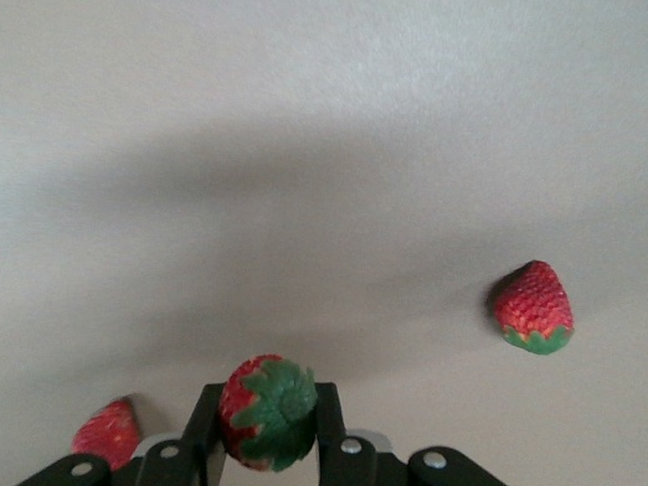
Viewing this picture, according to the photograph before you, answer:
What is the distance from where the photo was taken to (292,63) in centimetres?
19.7

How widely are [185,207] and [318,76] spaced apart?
0.08 meters

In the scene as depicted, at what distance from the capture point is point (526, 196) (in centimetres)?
21.2

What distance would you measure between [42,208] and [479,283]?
20.3 cm

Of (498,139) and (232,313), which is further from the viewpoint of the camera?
(232,313)

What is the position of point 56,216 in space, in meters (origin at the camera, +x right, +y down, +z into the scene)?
(-0.123, -0.012, 0.214)

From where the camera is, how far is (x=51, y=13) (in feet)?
0.62

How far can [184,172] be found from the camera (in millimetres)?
209

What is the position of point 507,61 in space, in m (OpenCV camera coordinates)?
(0.075, -0.074, 0.197)

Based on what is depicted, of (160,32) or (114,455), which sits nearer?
(160,32)

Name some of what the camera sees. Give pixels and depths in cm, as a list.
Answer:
- strawberry (268, 410): 13.4 cm

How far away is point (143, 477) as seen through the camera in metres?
0.10

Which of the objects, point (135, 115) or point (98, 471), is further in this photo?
point (135, 115)

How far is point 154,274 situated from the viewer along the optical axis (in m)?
0.22

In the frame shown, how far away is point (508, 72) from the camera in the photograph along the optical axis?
0.650ft

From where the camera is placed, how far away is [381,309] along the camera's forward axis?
0.23 m

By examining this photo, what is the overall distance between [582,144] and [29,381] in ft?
0.93

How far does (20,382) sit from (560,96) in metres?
0.29
